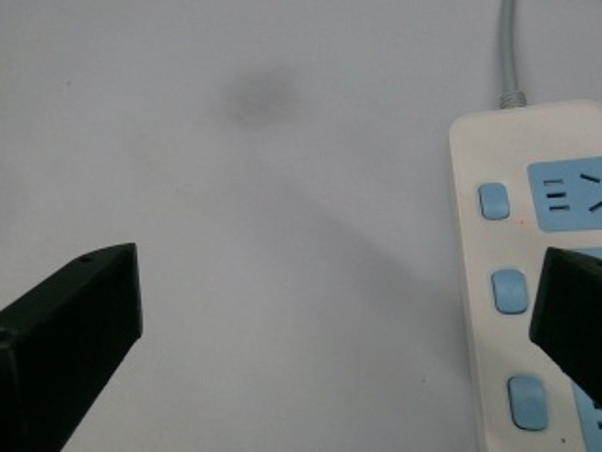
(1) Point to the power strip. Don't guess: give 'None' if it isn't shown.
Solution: x=508, y=290
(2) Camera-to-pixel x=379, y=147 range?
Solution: 24 cm.
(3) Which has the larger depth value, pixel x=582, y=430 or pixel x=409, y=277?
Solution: Pixel x=409, y=277.
